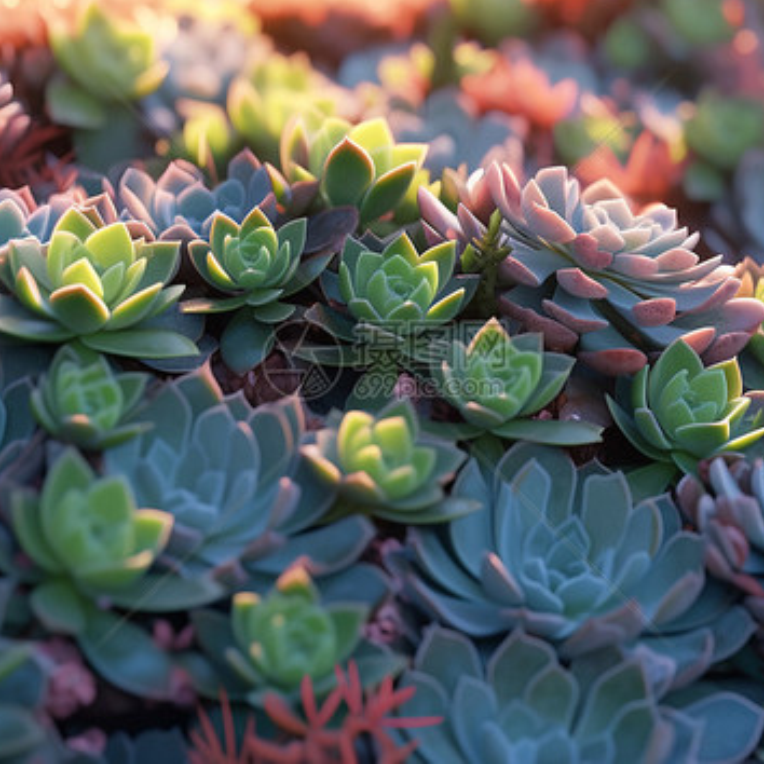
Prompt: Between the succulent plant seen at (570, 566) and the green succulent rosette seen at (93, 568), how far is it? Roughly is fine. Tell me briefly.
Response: About 15 centimetres, straight-line.

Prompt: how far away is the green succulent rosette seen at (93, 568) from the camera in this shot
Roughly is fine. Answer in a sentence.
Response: The depth is 50 centimetres.

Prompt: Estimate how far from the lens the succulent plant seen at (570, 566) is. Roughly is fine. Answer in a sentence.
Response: Its depth is about 56 centimetres.

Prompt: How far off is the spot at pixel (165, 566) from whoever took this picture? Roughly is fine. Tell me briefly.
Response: Approximately 52 centimetres.

